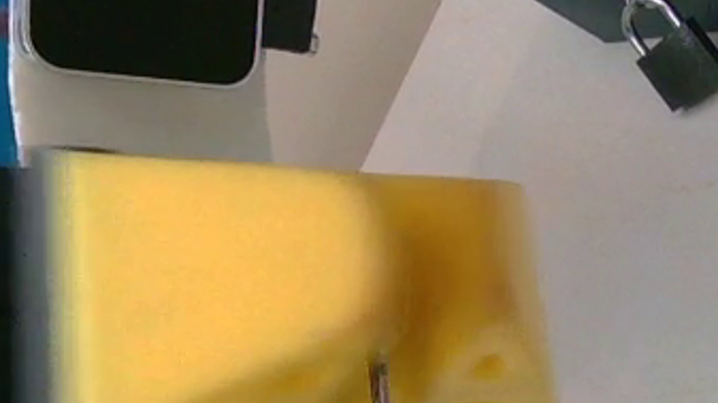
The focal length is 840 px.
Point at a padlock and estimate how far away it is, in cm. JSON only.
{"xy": [684, 67], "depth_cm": 35.1}
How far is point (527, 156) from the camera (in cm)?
47.7
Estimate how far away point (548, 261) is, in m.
0.42
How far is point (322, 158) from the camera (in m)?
0.76
